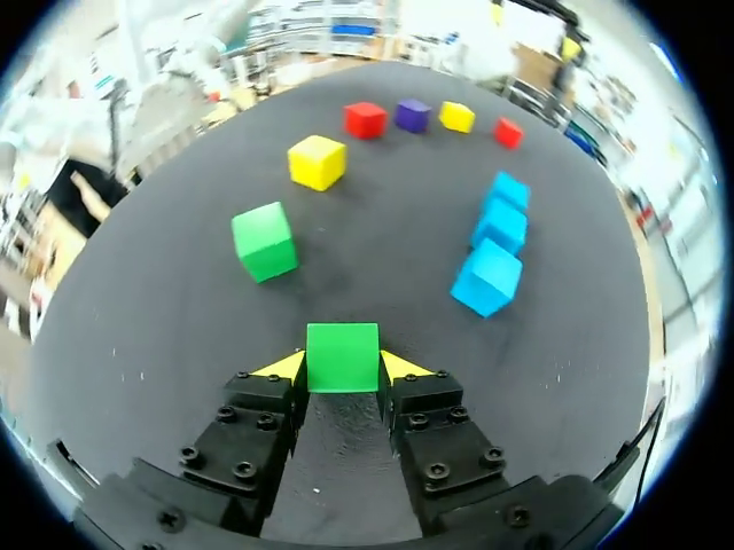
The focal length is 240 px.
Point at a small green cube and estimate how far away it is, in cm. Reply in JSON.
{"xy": [343, 352], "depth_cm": 9.6}
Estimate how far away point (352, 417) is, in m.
0.105
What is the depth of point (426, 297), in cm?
14.0
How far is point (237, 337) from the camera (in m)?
0.123
